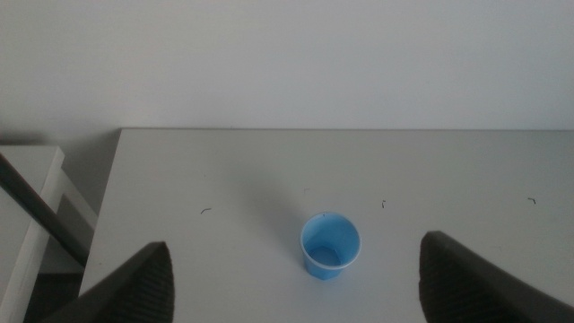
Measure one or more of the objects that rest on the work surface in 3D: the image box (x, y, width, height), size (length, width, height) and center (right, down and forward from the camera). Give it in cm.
- blue plastic cup: [300, 213, 61, 67]; [6.5, 6.4, 7.6]; [5.2, 11.2, 49.4] cm

